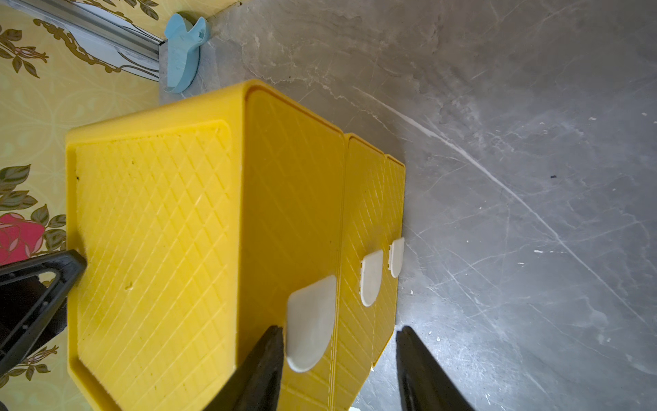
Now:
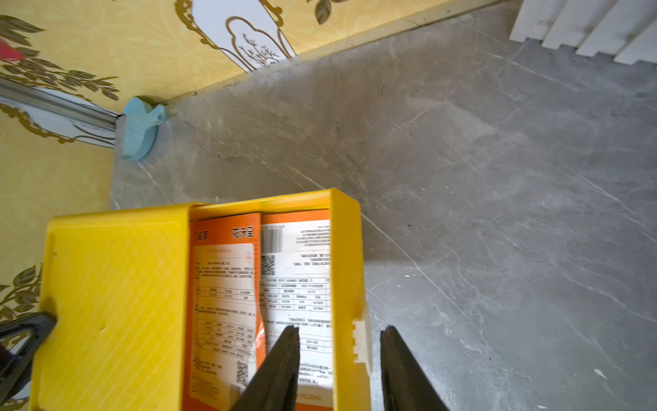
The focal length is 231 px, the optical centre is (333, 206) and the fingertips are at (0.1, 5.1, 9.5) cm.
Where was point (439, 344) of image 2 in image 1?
[583, 354]
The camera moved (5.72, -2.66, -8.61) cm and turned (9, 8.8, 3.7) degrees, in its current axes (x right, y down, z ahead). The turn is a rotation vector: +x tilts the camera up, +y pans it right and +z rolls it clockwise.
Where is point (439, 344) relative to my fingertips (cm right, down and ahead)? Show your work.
In image 1: (583, 354)
Lens distortion: small
Without the rotation = (583, 354) rotated by (-9, -8.8, -3.7) degrees = (546, 368)
Shift in x = 546 - 439 = 107 px
Pixels from centre = 546 - 333 = 213 px
Depth = (focal length * move right - pixels from centre * move ahead) / shift = (231 * 5.72 - 213 * (-8.61)) / 107 = (1321.32 - (-1833.93)) / 107 = 3155.25 / 107 = 29.5 cm
Right of the camera ≈ 13.4 cm
Down from the camera ≈ 16.5 cm
From the fingertips = (right, down, depth) - fingertips = (13.4, 16.5, 29.5) - (0.1, 5.1, 9.5) = (13.3, 11.4, 20.0) cm
Would the fingertips close on that exact spot? no
